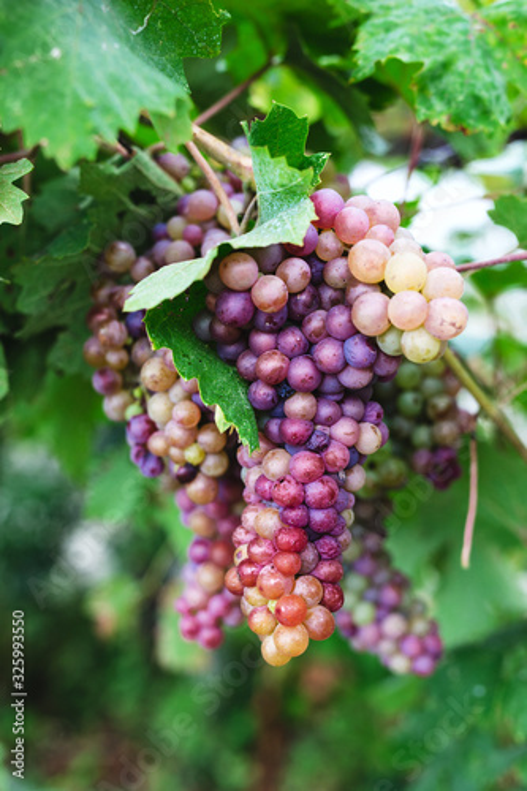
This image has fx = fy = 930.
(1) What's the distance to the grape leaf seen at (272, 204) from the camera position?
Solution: 0.386 meters
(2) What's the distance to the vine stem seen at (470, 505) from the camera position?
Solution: 0.519 meters
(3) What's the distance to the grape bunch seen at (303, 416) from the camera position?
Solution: 0.387 meters
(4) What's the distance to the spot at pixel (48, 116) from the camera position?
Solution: 0.354 meters
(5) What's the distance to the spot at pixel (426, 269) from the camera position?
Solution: 0.387 meters
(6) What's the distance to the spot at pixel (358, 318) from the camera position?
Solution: 0.379 meters
